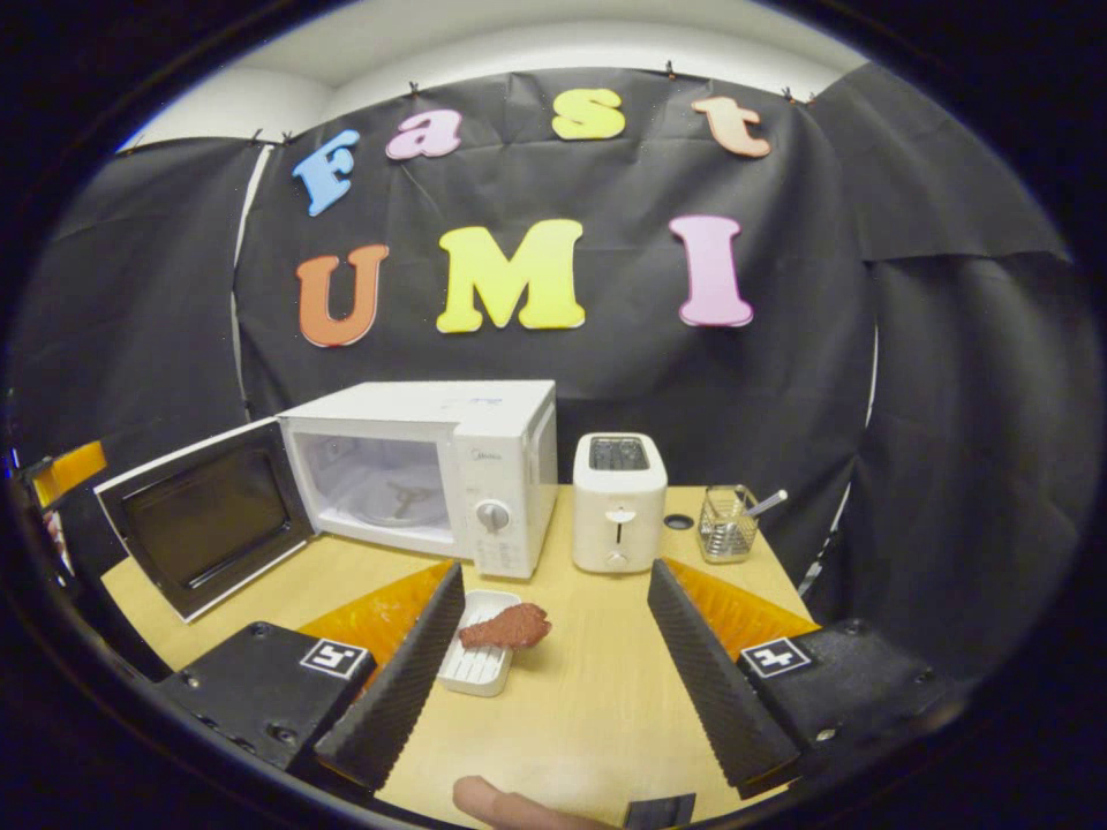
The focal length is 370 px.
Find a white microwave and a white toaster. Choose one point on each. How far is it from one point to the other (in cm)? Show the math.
White microwave: at (454, 503), depth ~ 48.8 cm
White toaster: at (618, 480), depth ~ 47.9 cm
Gap across the image ~ 22.5 cm
Depth gap = 48.8 - 47.9 = 0.9 cm
Distance = sqrt(gap across the image**2 + depth gap**2) = sqrt(22.5**2 + 0.9**2) = 22.5 cm
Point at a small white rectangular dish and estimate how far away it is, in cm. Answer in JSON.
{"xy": [475, 666], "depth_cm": 30.2}
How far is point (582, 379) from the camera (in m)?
0.843
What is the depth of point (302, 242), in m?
0.819
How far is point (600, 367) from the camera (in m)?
0.828
